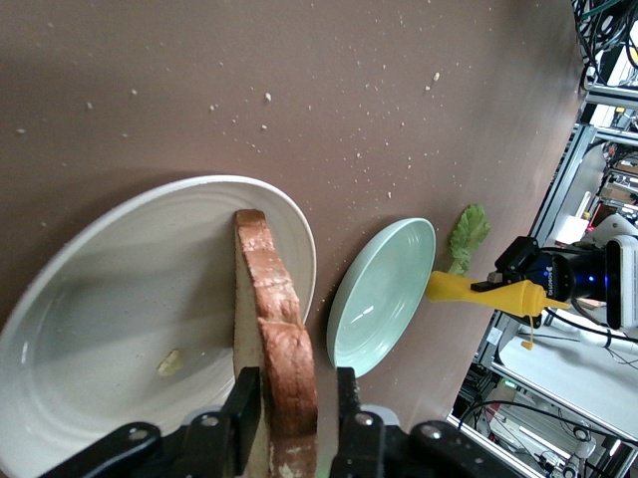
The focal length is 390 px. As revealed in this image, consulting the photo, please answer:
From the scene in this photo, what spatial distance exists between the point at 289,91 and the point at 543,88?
63.4cm

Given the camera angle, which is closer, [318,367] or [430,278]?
[318,367]

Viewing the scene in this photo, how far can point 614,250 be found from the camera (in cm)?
38.6

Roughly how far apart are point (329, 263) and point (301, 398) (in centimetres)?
20.7

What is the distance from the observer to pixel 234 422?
0.403ft

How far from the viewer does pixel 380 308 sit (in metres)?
0.470

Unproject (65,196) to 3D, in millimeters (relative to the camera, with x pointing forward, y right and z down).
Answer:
(164, -110, -20)

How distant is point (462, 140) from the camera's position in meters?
0.480

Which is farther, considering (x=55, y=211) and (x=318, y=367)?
(x=318, y=367)

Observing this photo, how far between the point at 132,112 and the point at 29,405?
13.8cm

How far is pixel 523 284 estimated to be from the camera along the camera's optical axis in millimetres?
430

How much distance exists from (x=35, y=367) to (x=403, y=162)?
32.9 cm

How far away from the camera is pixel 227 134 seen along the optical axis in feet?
0.706

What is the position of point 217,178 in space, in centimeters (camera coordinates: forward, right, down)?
(19.0, -5.2, -3.2)

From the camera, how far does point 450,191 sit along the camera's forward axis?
520mm

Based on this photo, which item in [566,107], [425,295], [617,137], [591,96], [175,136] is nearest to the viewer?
[175,136]

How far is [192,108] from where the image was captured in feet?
0.635

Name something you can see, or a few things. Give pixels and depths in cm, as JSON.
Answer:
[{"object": "plate", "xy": [120, 289], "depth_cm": 18.8}, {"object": "slice", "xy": [279, 338], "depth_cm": 15.6}]
